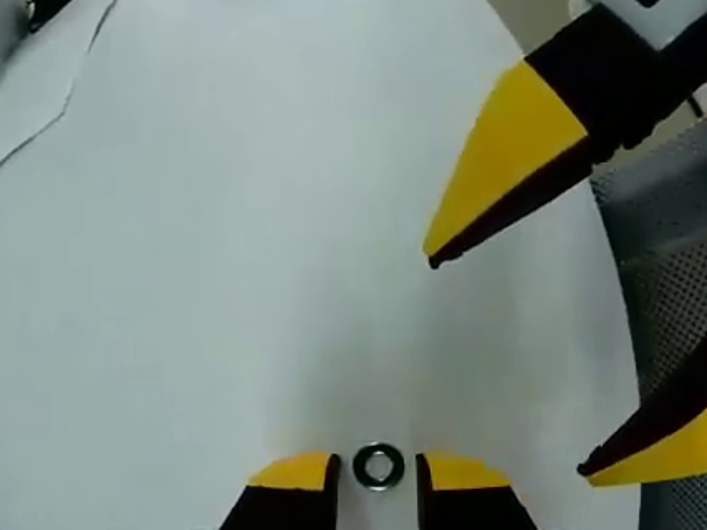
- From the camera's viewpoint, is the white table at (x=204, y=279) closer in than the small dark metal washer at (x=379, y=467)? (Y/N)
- N
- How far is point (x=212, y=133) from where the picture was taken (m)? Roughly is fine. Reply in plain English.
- The distance from the camera to point (x=212, y=133) comes out to 0.16 m.
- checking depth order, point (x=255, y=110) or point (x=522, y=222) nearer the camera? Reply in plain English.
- Of point (x=522, y=222) and point (x=255, y=110), the one nearer the lens is point (x=522, y=222).
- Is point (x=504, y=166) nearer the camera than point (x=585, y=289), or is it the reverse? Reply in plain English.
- Between point (x=504, y=166) and point (x=585, y=289), the one more in the foreground is point (x=504, y=166).
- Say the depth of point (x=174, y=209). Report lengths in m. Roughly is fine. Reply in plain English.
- The estimated depth of point (x=174, y=209) from the camera is 0.15 m.
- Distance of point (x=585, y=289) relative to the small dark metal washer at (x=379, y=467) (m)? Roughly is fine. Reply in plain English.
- The distance of the small dark metal washer at (x=379, y=467) from point (x=585, y=289) is about 0.12 m.
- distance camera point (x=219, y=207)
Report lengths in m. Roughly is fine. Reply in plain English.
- The z-distance from the camera to point (x=219, y=207) is 0.15 m.
